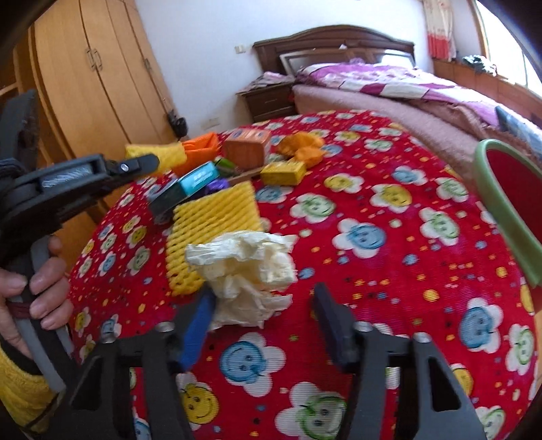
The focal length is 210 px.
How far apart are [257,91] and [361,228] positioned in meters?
1.750

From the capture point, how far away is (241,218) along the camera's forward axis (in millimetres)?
160

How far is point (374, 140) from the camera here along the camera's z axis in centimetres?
24.4

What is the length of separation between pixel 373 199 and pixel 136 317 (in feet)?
0.761

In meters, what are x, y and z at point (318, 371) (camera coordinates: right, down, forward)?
(0.028, 0.074, 0.091)

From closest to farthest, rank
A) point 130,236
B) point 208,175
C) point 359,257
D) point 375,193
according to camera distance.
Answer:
1. point 359,257
2. point 375,193
3. point 208,175
4. point 130,236

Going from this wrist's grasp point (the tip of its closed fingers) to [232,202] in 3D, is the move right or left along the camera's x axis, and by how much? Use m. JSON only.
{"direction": "left", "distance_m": 0.029}

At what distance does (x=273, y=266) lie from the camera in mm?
100

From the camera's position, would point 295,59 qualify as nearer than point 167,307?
No

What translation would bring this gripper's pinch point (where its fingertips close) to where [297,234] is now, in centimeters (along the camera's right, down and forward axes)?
(2.3, -3.4, 3.4)

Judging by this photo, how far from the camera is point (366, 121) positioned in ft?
1.002

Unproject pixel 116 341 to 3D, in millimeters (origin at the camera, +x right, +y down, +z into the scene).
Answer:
(-61, 45, 61)

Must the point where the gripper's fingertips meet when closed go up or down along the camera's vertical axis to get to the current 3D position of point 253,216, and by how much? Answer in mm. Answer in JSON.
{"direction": "up", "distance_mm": 48}

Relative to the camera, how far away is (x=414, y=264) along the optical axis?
0.113 m

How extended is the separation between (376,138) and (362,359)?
29.2 cm

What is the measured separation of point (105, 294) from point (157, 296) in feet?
0.302

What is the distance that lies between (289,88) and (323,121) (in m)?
1.515

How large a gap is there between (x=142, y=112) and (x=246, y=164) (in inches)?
46.62

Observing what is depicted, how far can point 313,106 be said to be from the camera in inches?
49.34

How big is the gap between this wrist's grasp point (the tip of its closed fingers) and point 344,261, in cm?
5.4

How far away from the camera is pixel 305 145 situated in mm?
244

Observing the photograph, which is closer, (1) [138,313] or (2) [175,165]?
(1) [138,313]

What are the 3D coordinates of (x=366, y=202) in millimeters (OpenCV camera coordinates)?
(87, -25, 167)

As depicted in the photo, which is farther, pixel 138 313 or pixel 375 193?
pixel 375 193

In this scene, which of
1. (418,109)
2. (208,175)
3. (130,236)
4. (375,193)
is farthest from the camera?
(418,109)

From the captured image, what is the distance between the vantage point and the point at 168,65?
1.338 m

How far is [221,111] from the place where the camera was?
1.787 meters
